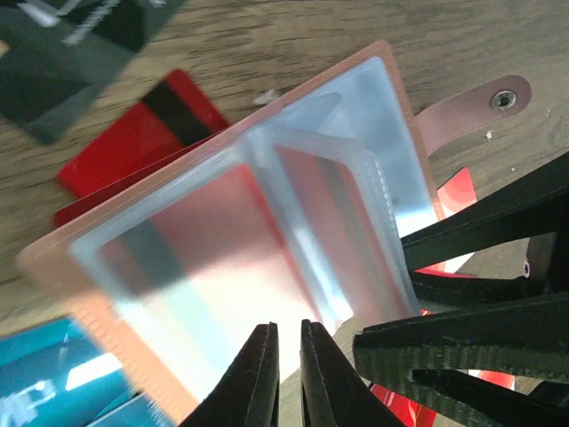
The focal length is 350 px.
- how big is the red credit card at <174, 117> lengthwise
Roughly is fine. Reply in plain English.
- The physical length of the red credit card at <174, 117> comes to roughly 2 in.
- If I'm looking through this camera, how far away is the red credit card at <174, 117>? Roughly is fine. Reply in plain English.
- The red credit card at <174, 117> appears at a camera distance of 5 in.
